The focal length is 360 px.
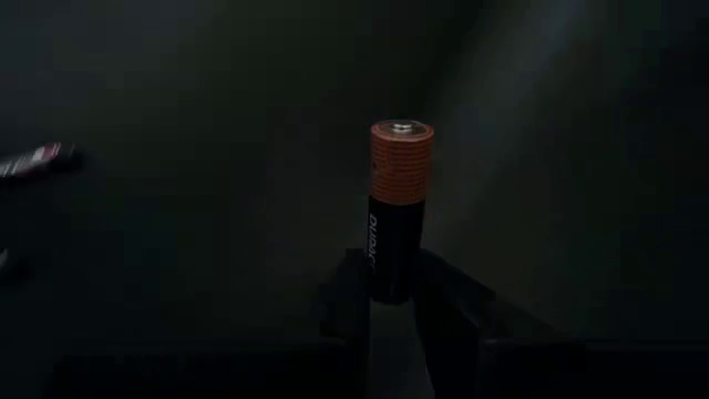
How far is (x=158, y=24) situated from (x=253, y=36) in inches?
2.49

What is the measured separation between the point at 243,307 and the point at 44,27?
0.740 ft

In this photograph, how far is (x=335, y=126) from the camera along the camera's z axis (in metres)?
0.23

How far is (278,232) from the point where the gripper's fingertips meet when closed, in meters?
0.12

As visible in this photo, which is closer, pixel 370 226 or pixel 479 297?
pixel 479 297

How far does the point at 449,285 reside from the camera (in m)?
0.08

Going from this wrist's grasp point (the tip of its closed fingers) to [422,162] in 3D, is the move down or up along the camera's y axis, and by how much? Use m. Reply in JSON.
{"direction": "up", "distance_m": 0.028}

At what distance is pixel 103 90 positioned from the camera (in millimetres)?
225

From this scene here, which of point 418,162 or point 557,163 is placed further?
point 557,163

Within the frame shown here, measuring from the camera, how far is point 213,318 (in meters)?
0.19

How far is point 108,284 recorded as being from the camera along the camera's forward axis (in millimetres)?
194

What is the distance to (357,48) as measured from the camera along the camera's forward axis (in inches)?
10.01

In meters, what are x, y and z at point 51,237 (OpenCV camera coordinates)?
(-0.170, 0.019, 0.197)

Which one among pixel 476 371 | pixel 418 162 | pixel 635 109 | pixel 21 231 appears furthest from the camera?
pixel 635 109

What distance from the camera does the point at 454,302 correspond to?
7.0 cm

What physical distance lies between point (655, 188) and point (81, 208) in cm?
36.9

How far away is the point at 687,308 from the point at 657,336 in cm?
3.0

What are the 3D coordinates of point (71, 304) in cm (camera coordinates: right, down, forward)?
(-15.2, 5.4, 18.9)

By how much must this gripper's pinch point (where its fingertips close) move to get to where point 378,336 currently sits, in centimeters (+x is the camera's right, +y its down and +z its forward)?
(0.2, 5.6, 9.1)

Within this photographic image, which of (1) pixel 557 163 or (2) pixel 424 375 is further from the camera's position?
(1) pixel 557 163

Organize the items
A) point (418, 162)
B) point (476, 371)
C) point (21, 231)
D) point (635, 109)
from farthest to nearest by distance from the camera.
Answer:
1. point (635, 109)
2. point (21, 231)
3. point (418, 162)
4. point (476, 371)

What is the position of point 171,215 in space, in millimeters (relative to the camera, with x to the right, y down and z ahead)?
(-108, 7, 207)

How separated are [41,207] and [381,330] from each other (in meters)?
0.20

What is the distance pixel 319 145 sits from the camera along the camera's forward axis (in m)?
0.23

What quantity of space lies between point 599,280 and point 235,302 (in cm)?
22.2

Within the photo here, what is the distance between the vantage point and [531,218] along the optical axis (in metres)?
0.23

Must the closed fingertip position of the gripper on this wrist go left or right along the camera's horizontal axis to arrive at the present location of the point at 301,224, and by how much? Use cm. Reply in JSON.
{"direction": "left", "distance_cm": 4.3}
